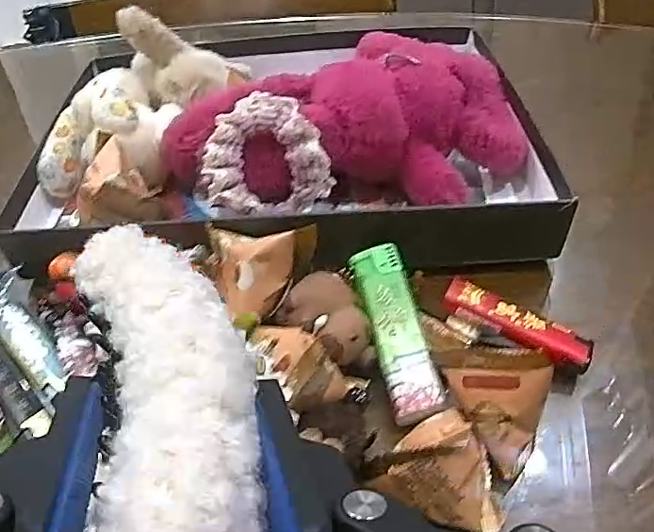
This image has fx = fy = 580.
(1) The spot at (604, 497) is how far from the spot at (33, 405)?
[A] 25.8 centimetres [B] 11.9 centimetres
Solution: A
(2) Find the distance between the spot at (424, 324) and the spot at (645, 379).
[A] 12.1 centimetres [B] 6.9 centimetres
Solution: A
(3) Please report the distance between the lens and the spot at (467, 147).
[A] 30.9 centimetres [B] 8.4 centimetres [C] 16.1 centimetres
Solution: A
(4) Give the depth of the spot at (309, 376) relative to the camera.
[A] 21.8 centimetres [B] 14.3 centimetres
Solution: A
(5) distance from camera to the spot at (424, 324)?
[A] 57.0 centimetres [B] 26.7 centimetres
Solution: B
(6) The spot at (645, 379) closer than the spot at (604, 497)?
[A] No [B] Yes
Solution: A
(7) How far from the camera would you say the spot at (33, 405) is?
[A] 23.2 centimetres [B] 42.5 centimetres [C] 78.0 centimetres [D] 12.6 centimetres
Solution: A
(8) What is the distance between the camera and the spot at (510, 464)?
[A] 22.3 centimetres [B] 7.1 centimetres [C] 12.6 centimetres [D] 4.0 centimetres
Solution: A
